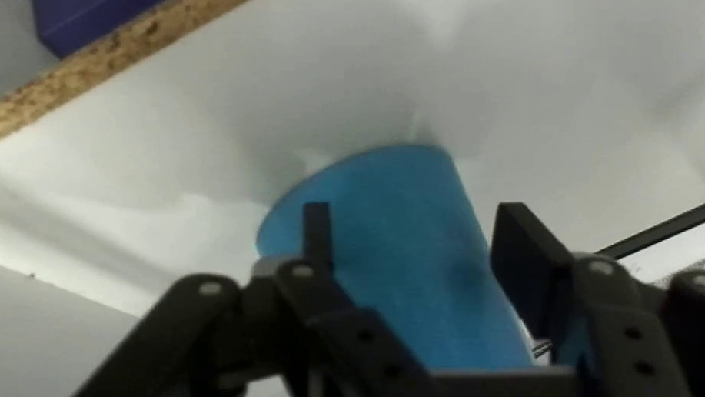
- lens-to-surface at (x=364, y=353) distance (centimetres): 8.6
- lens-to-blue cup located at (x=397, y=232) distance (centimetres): 17.1
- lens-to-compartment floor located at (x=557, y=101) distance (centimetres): 20.8
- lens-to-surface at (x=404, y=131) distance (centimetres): 19.0
